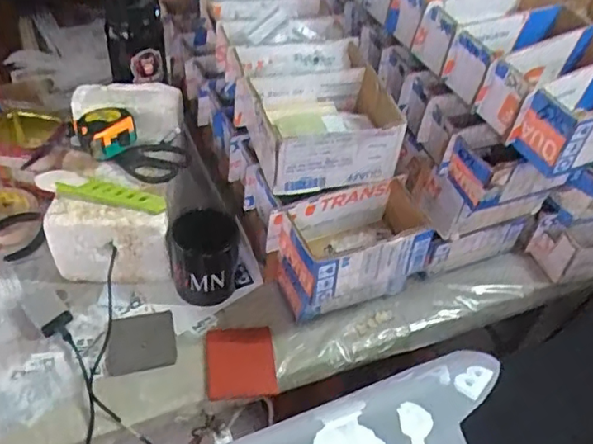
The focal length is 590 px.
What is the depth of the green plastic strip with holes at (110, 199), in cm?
70.7
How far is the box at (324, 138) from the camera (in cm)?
71.1
